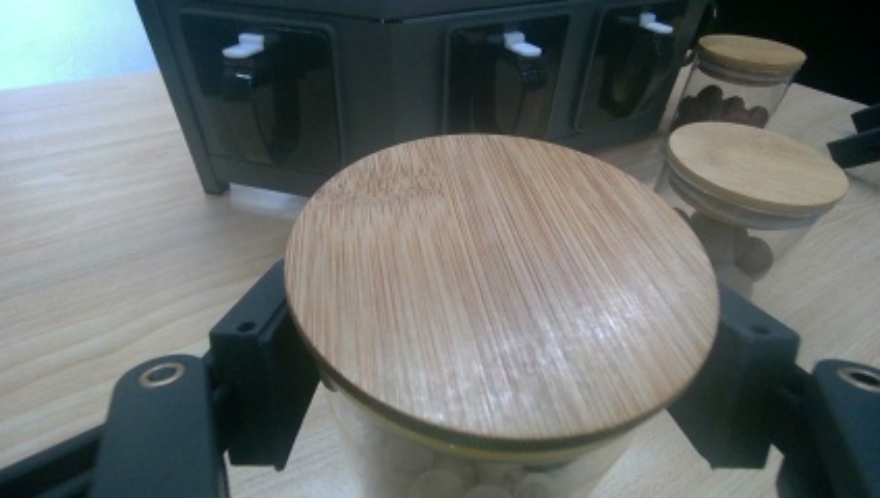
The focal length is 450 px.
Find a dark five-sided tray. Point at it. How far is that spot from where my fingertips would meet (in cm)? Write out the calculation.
Where the fingertips would meet: at (477, 279), depth ~ 11.4 cm
Dark five-sided tray: at (385, 71), depth ~ 20.1 cm
Forward = object depth - fingertip depth = 20.1 - 11.4 = 8.7 cm
Right of the fingertips ~ -3.4 cm
Down from the fingertips ~ -8.7 cm
Total distance = sqrt(forward**2 + right**2 + down**2) = sqrt(8.7**2 + (-3.4)**2 + (-8.7)**2) = 12.8 cm
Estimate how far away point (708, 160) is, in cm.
15.3
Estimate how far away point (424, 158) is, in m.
0.093
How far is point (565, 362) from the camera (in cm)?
5.8
